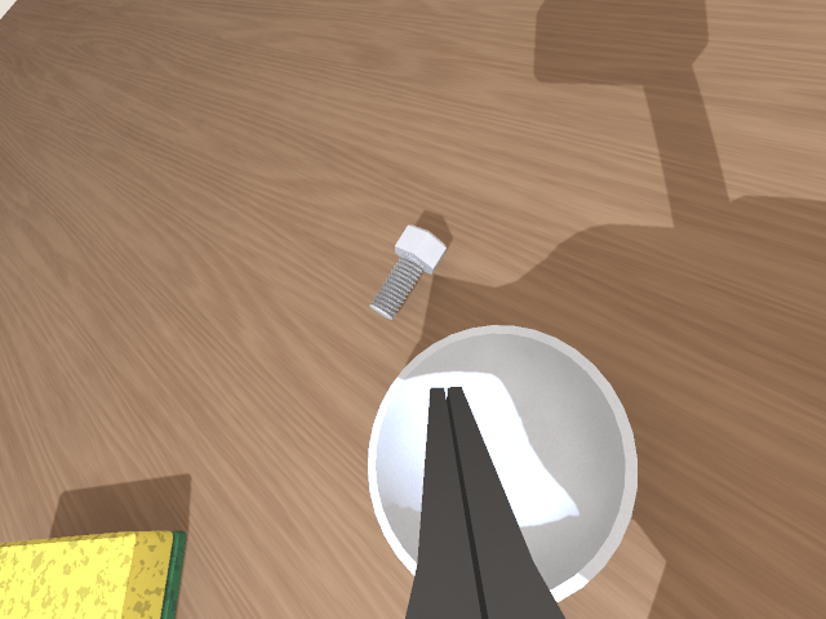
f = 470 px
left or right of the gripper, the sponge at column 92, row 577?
Left.
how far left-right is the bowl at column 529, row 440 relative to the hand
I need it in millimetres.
30 millimetres right.
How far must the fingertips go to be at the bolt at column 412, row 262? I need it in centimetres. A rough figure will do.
8 centimetres.
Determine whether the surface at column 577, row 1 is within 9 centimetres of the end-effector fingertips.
Nope.
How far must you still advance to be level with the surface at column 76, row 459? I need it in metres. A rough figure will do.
0.09 metres.
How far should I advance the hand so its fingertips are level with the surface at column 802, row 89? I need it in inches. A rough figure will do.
3 inches.
